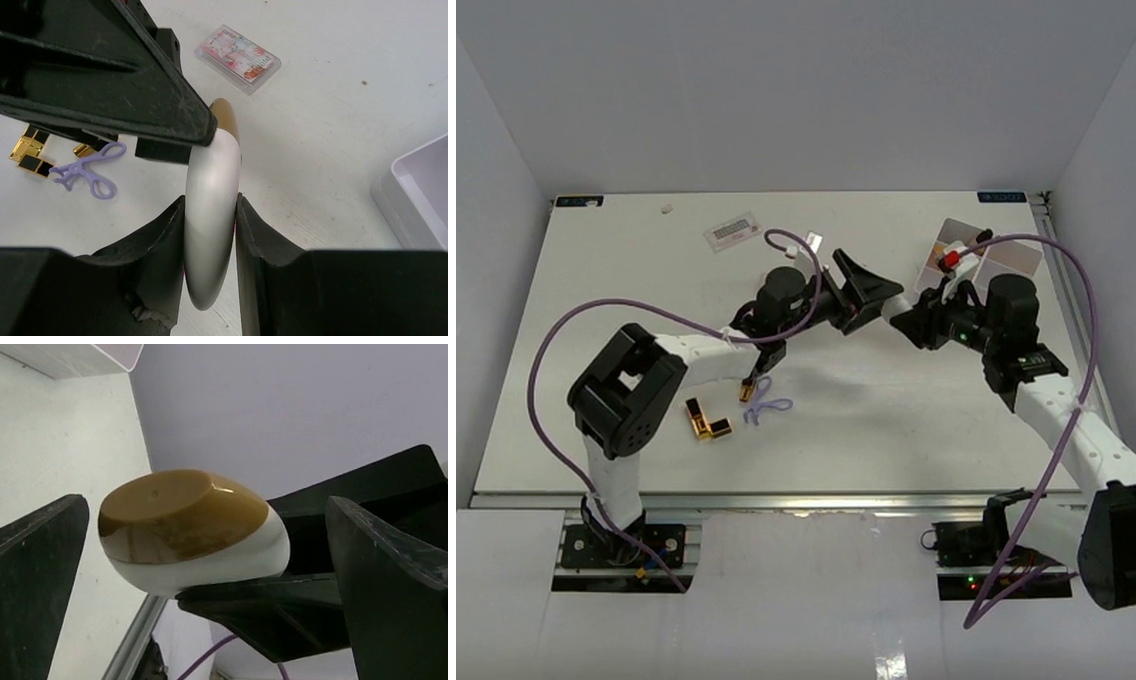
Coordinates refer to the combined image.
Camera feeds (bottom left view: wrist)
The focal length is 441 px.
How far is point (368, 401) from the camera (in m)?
0.56
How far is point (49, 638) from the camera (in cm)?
12.0
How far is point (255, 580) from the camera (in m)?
0.17
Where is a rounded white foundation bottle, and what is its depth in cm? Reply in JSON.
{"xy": [190, 530], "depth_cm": 13.0}
